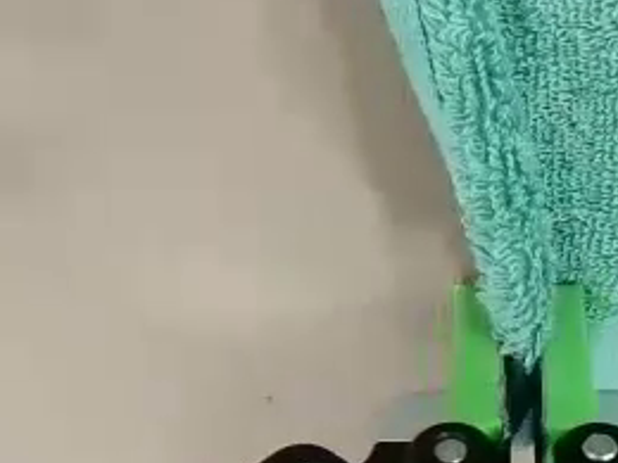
Between the spot at pixel (x=369, y=58) and the spot at pixel (x=224, y=338), the lens is nearest to the spot at pixel (x=369, y=58).
Between the spot at pixel (x=48, y=309) and the spot at pixel (x=400, y=65), the lens is nearest to the spot at pixel (x=400, y=65).
Between the spot at pixel (x=181, y=141) and the spot at pixel (x=250, y=423), the lens is nearest to the spot at pixel (x=181, y=141).
Along the camera's viewing axis, the spot at pixel (x=355, y=426) is 176 millimetres out.
The direct distance between the spot at pixel (x=355, y=426) and the spot at pixel (x=224, y=338) works out to 33 millimetres.
The vector from the spot at pixel (x=400, y=65) to the spot at pixel (x=181, y=141) has a length of 41 millimetres.
Taking depth into account, the spot at pixel (x=250, y=423) and the spot at pixel (x=369, y=58) are 85 millimetres apart.
